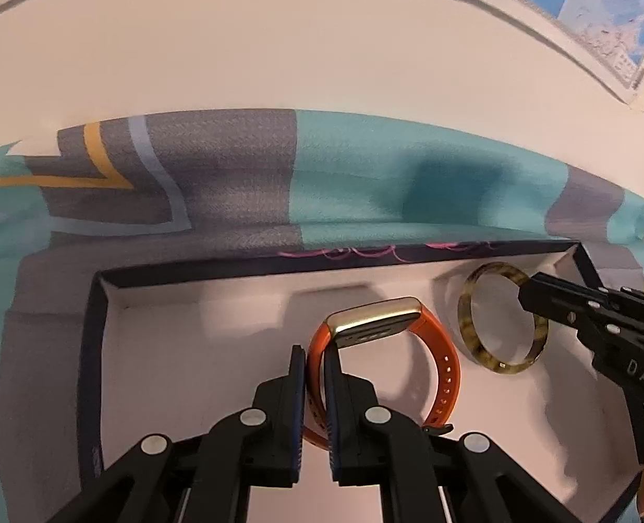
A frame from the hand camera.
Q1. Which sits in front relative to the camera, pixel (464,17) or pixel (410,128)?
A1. pixel (464,17)

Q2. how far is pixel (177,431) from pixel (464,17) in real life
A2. approx. 252mm

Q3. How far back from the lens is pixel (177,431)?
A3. approx. 105mm

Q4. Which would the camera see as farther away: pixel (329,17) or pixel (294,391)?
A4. pixel (329,17)

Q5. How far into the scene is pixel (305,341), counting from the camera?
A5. approx. 137mm

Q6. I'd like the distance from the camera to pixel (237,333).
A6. approx. 132mm

